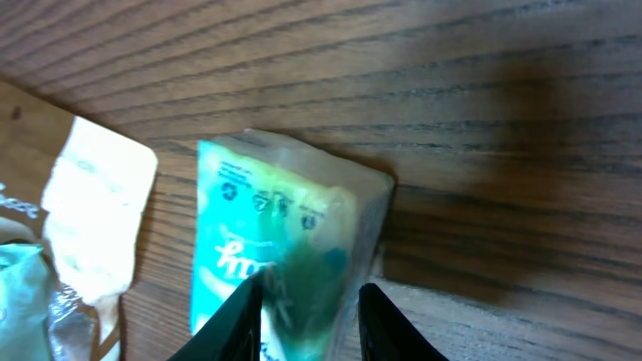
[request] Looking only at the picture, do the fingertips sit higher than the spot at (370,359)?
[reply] Yes.
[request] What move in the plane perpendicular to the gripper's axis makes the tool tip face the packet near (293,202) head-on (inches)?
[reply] Left: 0.2 inches, then up: 1.3 inches.
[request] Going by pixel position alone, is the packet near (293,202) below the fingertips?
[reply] No.
